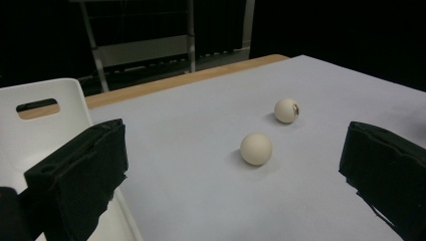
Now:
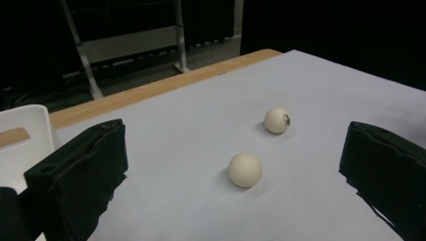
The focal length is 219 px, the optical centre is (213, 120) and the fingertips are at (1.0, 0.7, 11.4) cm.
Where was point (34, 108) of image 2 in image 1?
[67, 82]
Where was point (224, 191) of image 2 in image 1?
[236, 168]
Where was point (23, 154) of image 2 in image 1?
[52, 125]
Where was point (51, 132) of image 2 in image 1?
[85, 104]
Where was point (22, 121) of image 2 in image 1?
[53, 92]
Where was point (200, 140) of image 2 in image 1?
[212, 125]
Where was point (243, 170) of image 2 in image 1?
[254, 147]
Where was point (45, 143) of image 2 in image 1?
[76, 116]
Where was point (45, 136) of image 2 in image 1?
[78, 108]
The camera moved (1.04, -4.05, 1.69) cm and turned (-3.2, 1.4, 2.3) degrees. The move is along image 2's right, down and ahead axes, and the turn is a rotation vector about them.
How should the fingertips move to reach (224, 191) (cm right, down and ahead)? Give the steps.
Same point in image 1: (236, 168)
Lens distortion: small
Without the rotation = (236, 168) rotated by (3.2, -1.4, -2.3) degrees = (232, 154)
Shift in y = 154 - 191 = -37 px
Pixels from centre = 154 - 120 = 34 px
Depth = (focal length * move down - pixels from centre * move ahead) / shift = (219 * (-4.05) - 34 * 1.69) / (-37) = (-886.95 - 57.46) / (-37) = -944.41 / (-37) = 25.5 cm
Right of the camera = (x - centre x) * depth / focal length = (224 - 213) * 25.5 / 219 = 1.3 cm
Down from the camera = (y - centre y) * depth / focal length = (191 - 120) * 25.5 / 219 = 8.3 cm
Offset = (right, down, depth) - fingertips = (1.3, 8.3, 25.5) - (1.0, 0.7, 11.4) = (0.3, 7.6, 14.1) cm
If I closed now, would that point be between the fingertips? no
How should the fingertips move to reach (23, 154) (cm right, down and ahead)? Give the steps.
Same point in image 1: (52, 125)
Lens distortion: small
Without the rotation = (52, 125) rotated by (3.2, -1.4, -2.3) degrees = (44, 119)
Shift in y = 119 - 154 = -35 px
Pixels from centre = 119 - 120 = -1 px
Depth = (focal length * move down - pixels from centre * move ahead) / shift = (219 * (-4.05) - (-1) * 1.69) / (-35) = (-886.95 - (-1.69)) / (-35) = -885.26 / (-35) = 25.3 cm
Right of the camera: about -22.2 cm
Down from the camera: about 3.9 cm
Offset = (right, down, depth) - fingertips = (-22.2, 3.9, 25.3) - (1.0, 0.7, 11.4) = (-23.2, 3.2, 13.9) cm
If I closed now, would that point be between the fingertips? no
